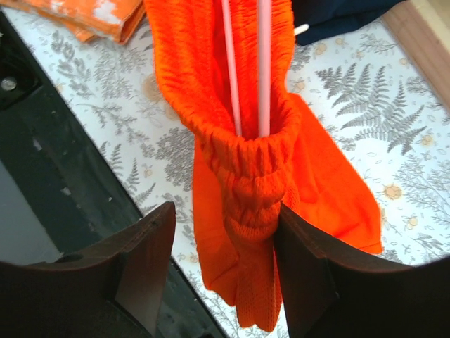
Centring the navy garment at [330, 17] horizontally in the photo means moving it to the left.
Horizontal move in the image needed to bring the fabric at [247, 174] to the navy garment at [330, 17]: right.
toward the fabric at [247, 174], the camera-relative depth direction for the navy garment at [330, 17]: closer
